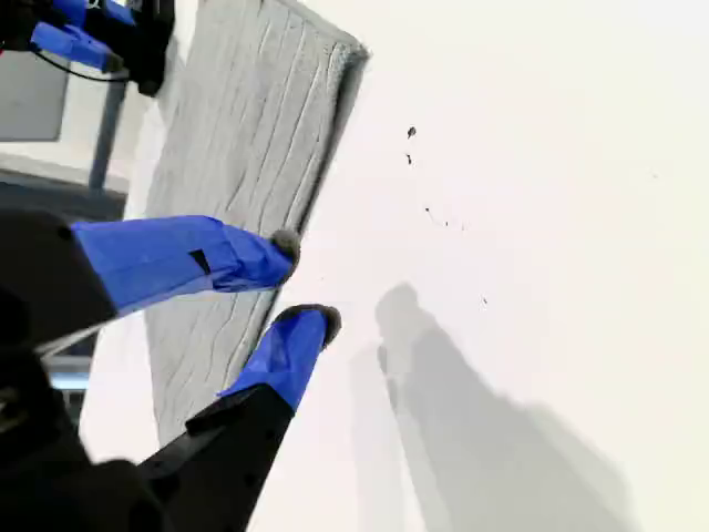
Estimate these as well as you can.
Query: Find the real distance, not the image one, between pixel (433, 453) and the towel seen at (244, 166).
Result: 7.6 in.
Query: Based on this photo, what's the distance between pixel (371, 221) and pixel (598, 504)?
Result: 3.9 in.
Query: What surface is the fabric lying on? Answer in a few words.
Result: A plain white tabletop
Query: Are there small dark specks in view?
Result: Yes, a few small dark specks are scattered on the white surface.
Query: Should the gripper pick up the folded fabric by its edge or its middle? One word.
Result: Edge
